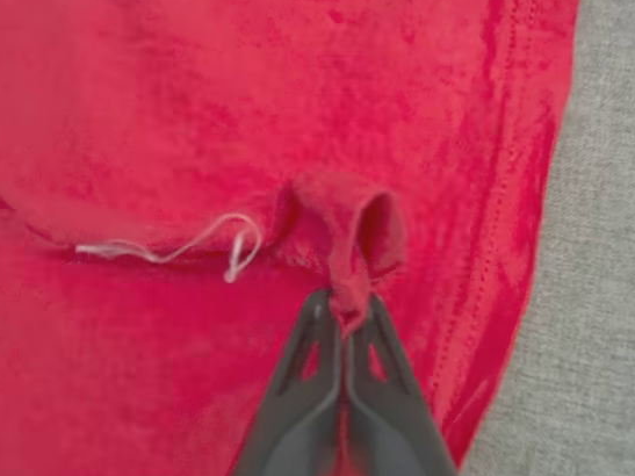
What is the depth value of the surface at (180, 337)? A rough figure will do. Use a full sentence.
By my estimate, the surface at (180, 337) is 0.15m from the camera.

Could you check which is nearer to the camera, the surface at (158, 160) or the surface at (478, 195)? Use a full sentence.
For the surface at (158, 160) versus the surface at (478, 195), closer to the camera is the surface at (478, 195).

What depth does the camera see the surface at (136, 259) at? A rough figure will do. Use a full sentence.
The estimated depth of the surface at (136, 259) from the camera is 0.16m.

